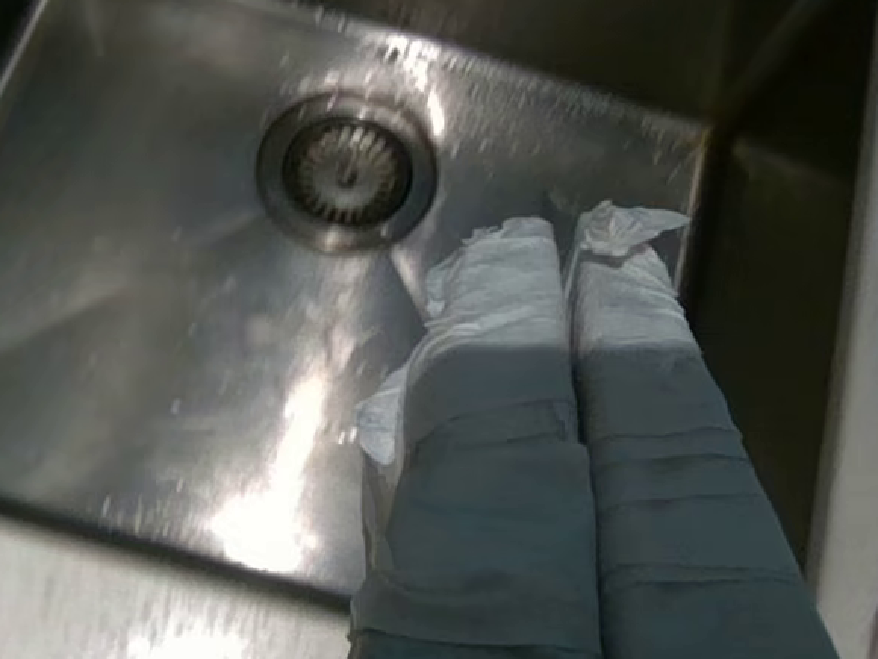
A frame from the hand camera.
**Across, is the round drain @ [347, 176] bigger than 20 centimetres? Answer yes or no.**
no

